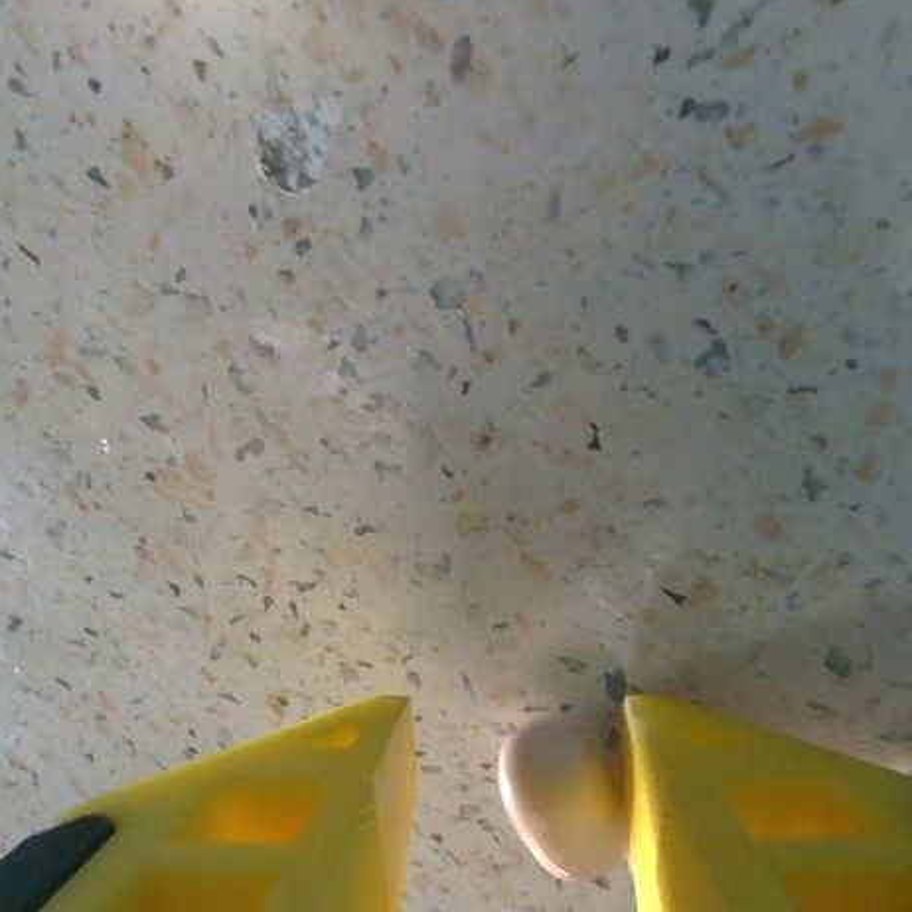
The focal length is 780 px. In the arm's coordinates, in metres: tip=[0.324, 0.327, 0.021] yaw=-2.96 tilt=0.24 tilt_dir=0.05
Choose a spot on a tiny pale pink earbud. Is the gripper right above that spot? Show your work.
Tiny pale pink earbud: at (561, 794)
Spot straight below the gripper: (531, 682)
Gap right in the image ≈ 0.006 m
Gap up in the image ≈ -0.008 m
Image right, in the arm's axes = (cos(yaw), sin(yaw)) = (cos(-2.96), sin(-2.96)) = (-0.984, -0.181)
Image up, in the arm's axes = (-sin(yaw), cos(yaw)) = (0.181, -0.984)
Move = gap right × image right + gap up × image up = 0.006 × (-0.984, -0.181) + (-0.008) × (0.181, -0.984) = (-0.007, 0.007) m
New position = tip + move = (0.324, 0.327) + (-0.007, 0.007) = (0.317, 0.334) m
Distance to move = √((-0.007)² + 0.007²) = 0.010 m
Lined up (within 0.02 m)? 0.010 < 0.02, so yes
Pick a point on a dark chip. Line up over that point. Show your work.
Dark chip: at (291, 143)
Spot straight below the gripper: (531, 682)
Gap right in the image ≈ -0.025 m
Gap up in the image ≈ 0.066 m
Image right, in the arm's axes = (cos(yaw), sin(yaw)) = (cos(-2.96), sin(-2.96)) = (-0.984, -0.181)
Image up, in the arm's axes = (-sin(yaw), cos(yaw)) = (0.181, -0.984)
Move = gap right × image right + gap up × image up = -0.025 × (-0.984, -0.181) + 0.066 × (0.181, -0.984) = (0.037, -0.060) m
New position = tip + move = (0.324, 0.327) + (0.037, -0.060) = (0.361, 0.267) m
Distance to move = √(0.037² + (-0.060)²) = 0.070 m
Lined up before the move (within 0.02 m)? 0.070 ≥ 0.02, so no
